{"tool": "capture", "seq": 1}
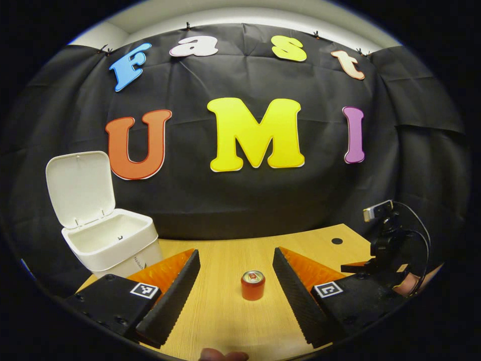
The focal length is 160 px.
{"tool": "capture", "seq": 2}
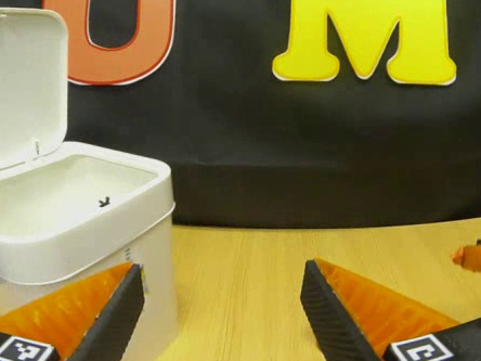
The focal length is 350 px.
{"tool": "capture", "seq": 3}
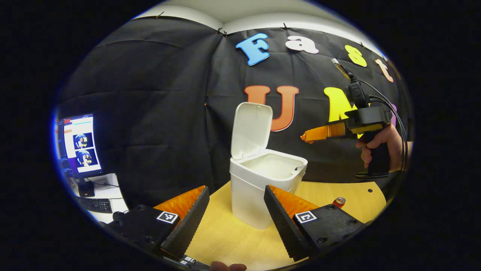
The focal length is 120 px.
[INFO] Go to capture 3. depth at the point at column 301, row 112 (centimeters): 55.8
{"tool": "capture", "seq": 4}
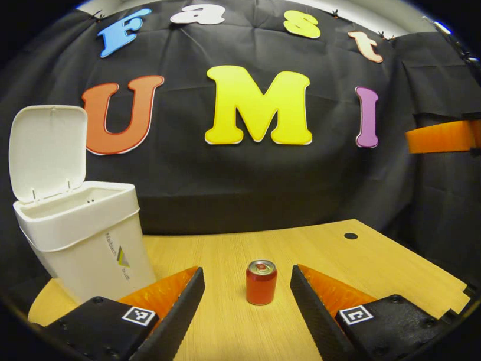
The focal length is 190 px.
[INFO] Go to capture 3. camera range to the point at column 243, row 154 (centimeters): 36.1
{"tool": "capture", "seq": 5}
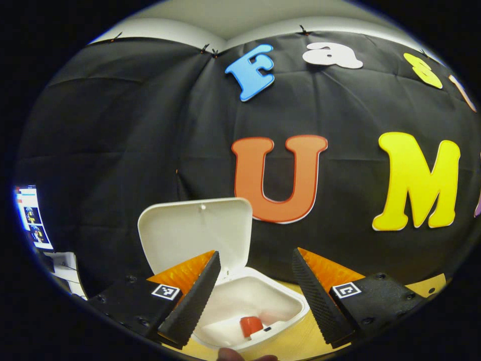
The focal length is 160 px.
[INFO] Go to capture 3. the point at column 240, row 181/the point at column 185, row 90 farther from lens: point at column 185, row 90
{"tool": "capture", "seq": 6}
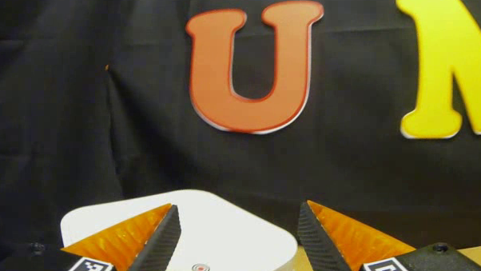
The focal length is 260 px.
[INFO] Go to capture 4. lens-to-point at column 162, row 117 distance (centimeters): 50.3
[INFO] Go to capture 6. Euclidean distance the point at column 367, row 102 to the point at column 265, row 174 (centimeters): 24.1
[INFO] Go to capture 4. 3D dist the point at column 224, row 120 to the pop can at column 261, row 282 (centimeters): 47.3
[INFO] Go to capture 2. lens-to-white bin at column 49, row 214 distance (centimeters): 38.7
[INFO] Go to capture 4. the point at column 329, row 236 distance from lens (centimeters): 57.6
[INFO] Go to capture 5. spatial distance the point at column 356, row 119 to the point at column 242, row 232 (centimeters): 44.3
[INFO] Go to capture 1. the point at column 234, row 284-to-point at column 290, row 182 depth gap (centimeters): 18.0
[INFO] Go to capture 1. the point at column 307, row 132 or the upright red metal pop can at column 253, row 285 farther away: point at column 307, row 132
